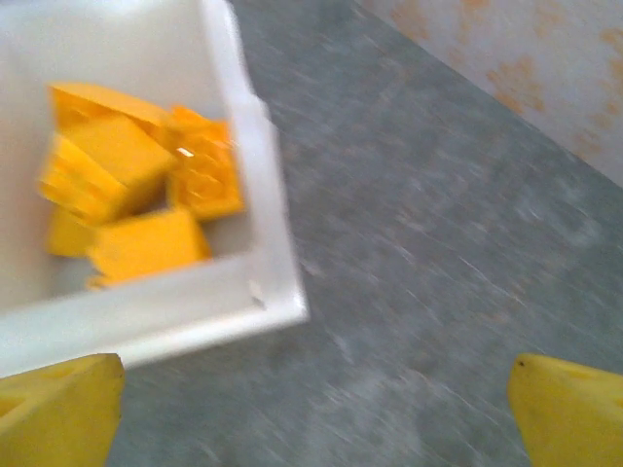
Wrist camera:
> At what distance from the camera does the spot at pixel x=102, y=185 appear, in inches?
Somewhere near 6.2 in.
> Which object lies further away from the lens, the spot at pixel x=167, y=200 or the spot at pixel x=477, y=142?
The spot at pixel x=477, y=142 is the more distant one.
> Checking: how far is the spot at pixel x=342, y=192 from my camera right now, in inches?
Depth: 8.2 in.
> How far does the spot at pixel x=56, y=163 lie from the point of view of this shot, in inches?
6.2 in.
> What depth does the camera see the spot at pixel x=359, y=447 at, in inches?
Around 5.3 in.
> At what distance from the camera does the spot at pixel x=167, y=234 appear, in inches?
I'd say 6.0 in.
> How far does the spot at pixel x=56, y=163 sit from the spot at pixel x=102, y=185, in inches?
About 0.8 in apart.
